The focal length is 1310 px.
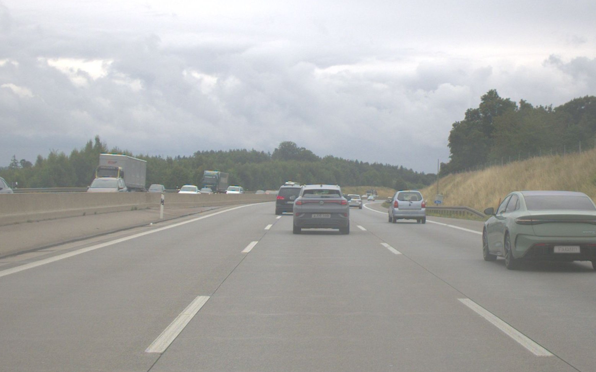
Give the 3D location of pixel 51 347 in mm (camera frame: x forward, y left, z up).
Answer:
(12011, 2272, -1480)

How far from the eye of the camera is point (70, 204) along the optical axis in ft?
149

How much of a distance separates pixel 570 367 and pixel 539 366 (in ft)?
0.85

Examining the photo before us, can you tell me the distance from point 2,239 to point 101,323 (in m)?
16.9

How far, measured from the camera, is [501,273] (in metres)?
22.8

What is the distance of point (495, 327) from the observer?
45.8ft

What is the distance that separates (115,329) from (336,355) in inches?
115

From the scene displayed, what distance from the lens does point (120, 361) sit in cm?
1113

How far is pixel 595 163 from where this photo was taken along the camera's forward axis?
77.1 m

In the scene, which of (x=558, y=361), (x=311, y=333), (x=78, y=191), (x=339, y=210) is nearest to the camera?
(x=558, y=361)

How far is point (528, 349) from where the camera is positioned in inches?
481

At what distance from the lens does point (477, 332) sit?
44.5 ft

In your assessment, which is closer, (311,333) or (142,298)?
(311,333)

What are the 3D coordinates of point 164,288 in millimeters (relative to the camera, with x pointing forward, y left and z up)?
(18827, 1925, -1465)

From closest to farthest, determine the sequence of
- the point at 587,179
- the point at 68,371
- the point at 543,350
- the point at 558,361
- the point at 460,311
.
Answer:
1. the point at 68,371
2. the point at 558,361
3. the point at 543,350
4. the point at 460,311
5. the point at 587,179

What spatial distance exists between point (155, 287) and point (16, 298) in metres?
2.42

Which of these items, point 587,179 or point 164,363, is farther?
point 587,179

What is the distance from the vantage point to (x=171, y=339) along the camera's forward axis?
1271 centimetres

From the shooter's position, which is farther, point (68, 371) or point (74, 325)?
point (74, 325)

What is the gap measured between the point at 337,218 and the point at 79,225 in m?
8.08

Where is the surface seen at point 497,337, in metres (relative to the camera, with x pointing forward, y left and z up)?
(13.12, -2.00, -1.52)

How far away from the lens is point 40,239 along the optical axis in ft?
107

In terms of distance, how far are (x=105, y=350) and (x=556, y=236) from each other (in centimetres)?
1185
